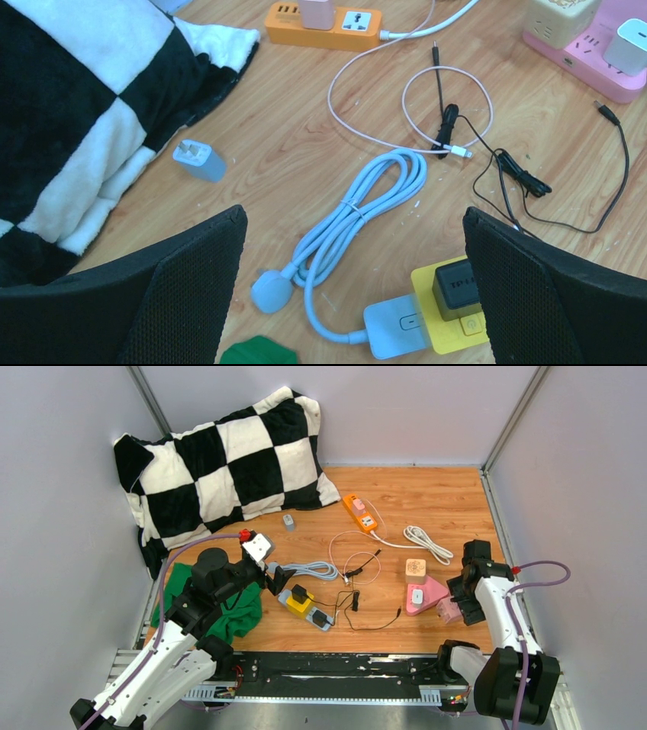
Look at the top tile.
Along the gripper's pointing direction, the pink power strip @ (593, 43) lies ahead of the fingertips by thirty centimetres.
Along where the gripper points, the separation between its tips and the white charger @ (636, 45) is twenty-four centimetres.
